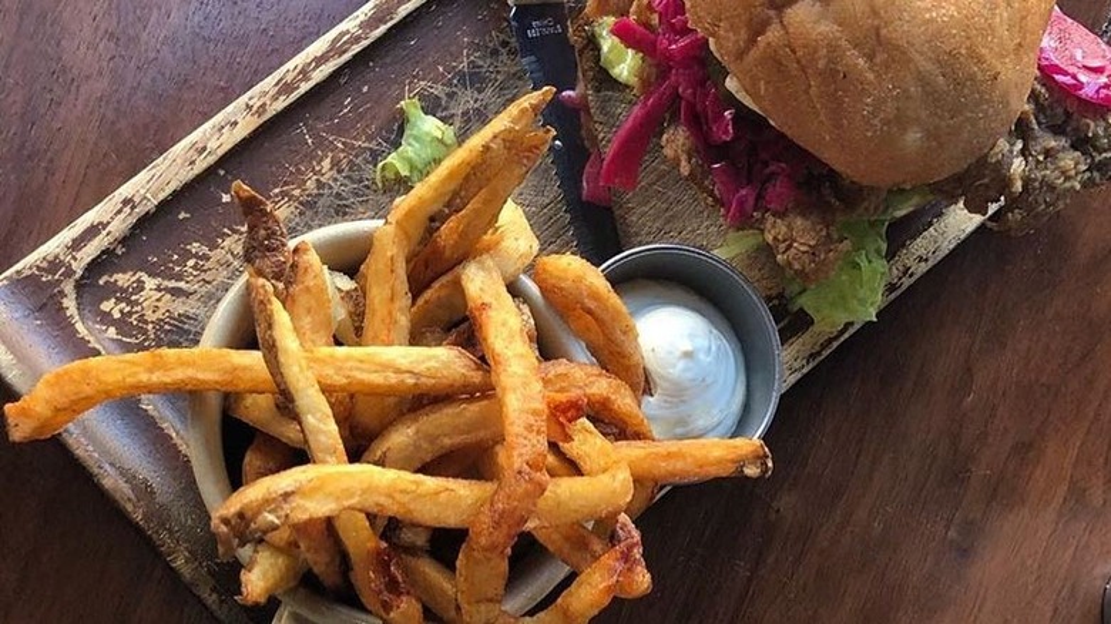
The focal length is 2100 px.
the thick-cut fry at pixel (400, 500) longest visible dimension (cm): 9.9
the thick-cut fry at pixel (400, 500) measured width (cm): 1.2
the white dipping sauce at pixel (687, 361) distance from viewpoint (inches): 24.3
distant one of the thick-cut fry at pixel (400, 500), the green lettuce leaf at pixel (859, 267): green lettuce leaf
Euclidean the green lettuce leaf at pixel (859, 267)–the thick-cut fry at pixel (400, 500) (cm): 20.5
